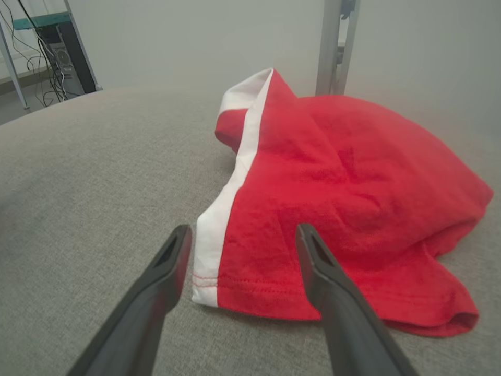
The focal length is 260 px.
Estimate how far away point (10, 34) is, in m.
1.33
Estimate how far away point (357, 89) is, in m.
0.63
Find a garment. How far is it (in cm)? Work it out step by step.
Pixel: (343, 170)
Edges: (224, 187), (480, 218)
Size in the image = sqrt((480 - 224)^2 + (218 - 187)^2) = 258 px
Actual size: about 15.5 cm
Depth = focal length * actual size / size in the image = 260 * 15.5 / 258 = 15.6 cm
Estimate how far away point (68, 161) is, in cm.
28.9
